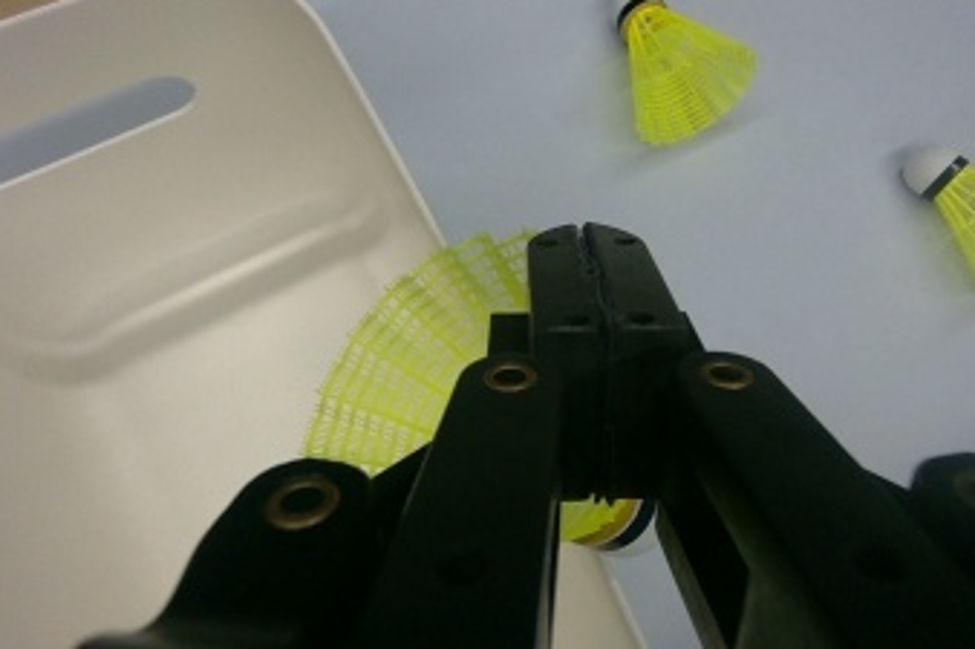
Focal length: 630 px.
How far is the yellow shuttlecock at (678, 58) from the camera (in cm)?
31.8
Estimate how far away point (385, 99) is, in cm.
32.4
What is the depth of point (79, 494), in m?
0.276
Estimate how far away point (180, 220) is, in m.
0.278
